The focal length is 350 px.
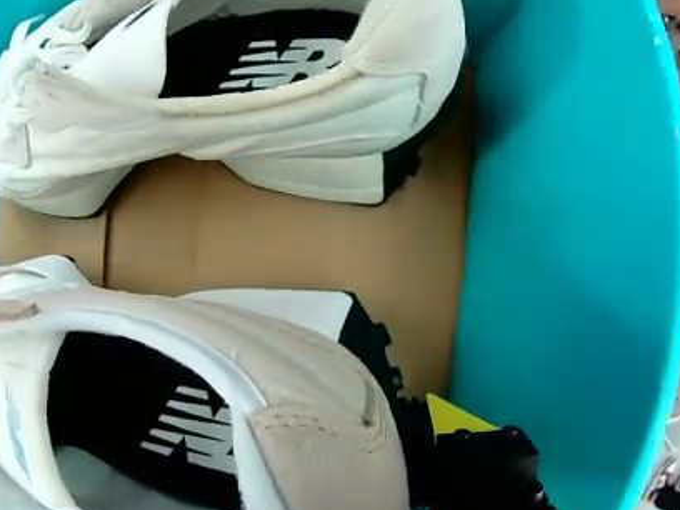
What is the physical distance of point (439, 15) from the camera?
73 mm

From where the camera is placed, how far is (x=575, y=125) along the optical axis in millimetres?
89

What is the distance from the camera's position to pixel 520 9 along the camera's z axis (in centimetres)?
11.8

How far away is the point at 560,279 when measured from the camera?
0.094 m

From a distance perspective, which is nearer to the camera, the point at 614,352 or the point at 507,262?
the point at 614,352

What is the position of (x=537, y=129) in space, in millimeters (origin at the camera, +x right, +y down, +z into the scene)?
(74, -49, 113)

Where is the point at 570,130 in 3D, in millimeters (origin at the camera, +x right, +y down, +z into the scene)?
(74, -42, 92)

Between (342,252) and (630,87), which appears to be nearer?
(630,87)

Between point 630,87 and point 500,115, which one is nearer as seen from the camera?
point 630,87

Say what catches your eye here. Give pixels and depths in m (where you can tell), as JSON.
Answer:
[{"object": "box", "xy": [582, 185], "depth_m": 0.086}, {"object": "shoe", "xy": [165, 437]}]

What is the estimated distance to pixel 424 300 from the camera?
182 millimetres

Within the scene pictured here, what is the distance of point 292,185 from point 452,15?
112 mm

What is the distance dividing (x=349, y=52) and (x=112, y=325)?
0.090 meters

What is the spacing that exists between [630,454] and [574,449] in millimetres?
24

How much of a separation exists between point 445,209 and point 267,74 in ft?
0.373

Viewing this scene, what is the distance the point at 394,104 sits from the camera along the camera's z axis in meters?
0.099

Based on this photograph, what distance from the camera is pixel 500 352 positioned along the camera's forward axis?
129 mm

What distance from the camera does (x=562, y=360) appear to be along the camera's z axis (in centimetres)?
8.8
